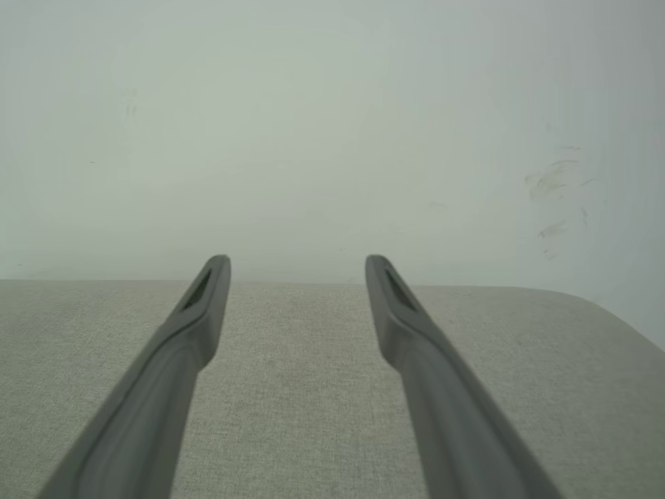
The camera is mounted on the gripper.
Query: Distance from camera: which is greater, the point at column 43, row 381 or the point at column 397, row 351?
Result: The point at column 43, row 381
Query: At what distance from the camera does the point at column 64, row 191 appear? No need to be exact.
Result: About 619 mm
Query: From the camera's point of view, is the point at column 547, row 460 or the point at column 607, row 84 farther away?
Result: The point at column 607, row 84
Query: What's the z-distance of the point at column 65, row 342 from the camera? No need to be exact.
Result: About 328 mm
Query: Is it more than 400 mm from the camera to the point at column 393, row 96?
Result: Yep
